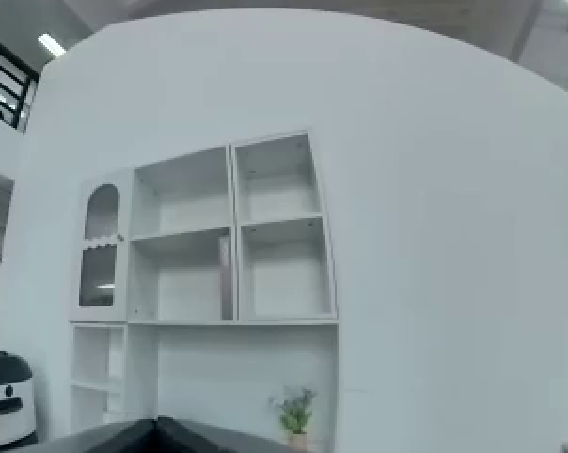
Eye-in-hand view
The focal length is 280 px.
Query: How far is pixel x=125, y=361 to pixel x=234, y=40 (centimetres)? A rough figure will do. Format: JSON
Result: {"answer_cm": 174}
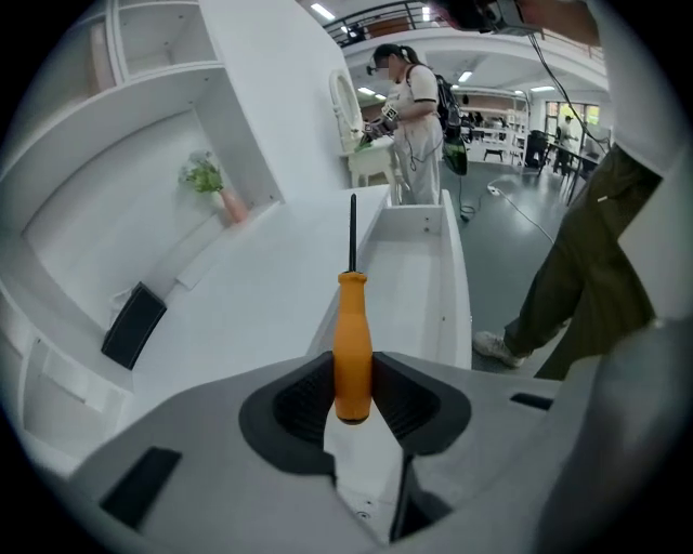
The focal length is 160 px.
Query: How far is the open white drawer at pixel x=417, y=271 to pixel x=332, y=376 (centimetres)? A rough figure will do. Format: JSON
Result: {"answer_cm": 29}
